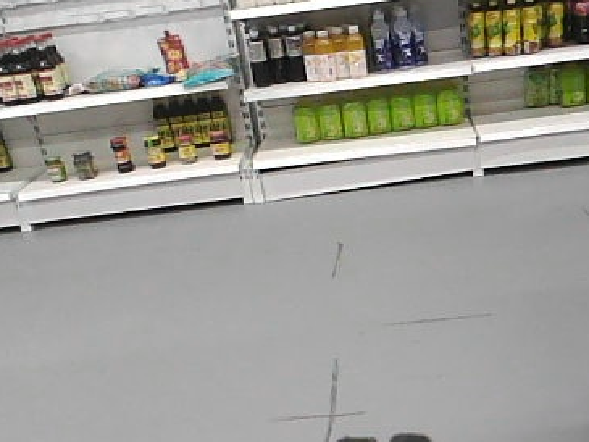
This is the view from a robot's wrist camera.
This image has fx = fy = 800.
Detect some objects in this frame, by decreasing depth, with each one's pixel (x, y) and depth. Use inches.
green bottle: [307, 129], 131.5 in
small glass jar: [55, 166], 130.6 in
green bottle: [378, 112], 130.5 in
green bottle: [451, 107], 130.4 in
green bottle: [328, 115], 130.4 in
green bottle: [354, 112], 130.3 in
small glass jar: [187, 150], 130.3 in
green bottle: [401, 105], 130.1 in
white store shelf: [275, 154], 130.0 in
green bottle: [425, 102], 129.9 in
green bottle: [572, 76], 129.6 in
white store shelf: [108, 179], 129.0 in
white store shelf: [446, 65], 124.5 in

